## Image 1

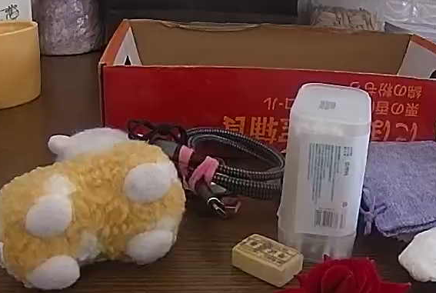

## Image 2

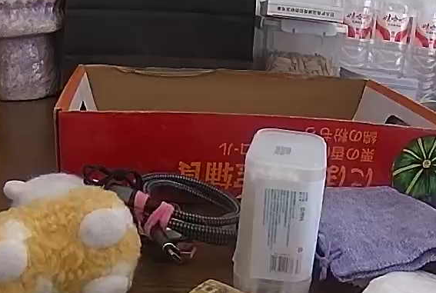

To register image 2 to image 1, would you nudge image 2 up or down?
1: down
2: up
2

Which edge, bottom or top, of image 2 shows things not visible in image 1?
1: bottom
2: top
2

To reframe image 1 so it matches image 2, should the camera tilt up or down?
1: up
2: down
1

